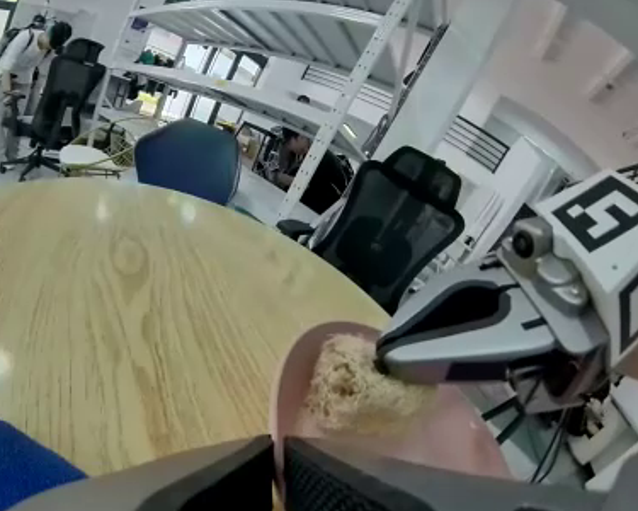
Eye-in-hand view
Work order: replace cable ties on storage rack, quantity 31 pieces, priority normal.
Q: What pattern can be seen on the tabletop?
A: The tabletop has a light wood grain pattern with streaks running along it.
Q: 9 inches: is the round wooden table @ (74, 304) farther than that from the camera?
A: no
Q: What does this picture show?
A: It shows two robot grippers at a pink dish with a pale, crumbly-looking lump in it, beside a round table in a bright workspace.
Q: the depth at the surface at (366, 97) (inches)?
A: 193.1
Q: How far away from the viewer does the surface at (473, 365) sit (inches)?
A: 5.0
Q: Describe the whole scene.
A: A robot gripper is at a round, light wood table, next to a pink dish holding a pale, shaggy lump. Another gripper arm with a black and white marker reaches in from the right. Behind the table are office chairs, white metal shelving and a few people in a bright room.
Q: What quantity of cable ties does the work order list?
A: 31 pieces
Q: What distance separates the surface at (91, 462) from the camera (inches)?
A: 2.3
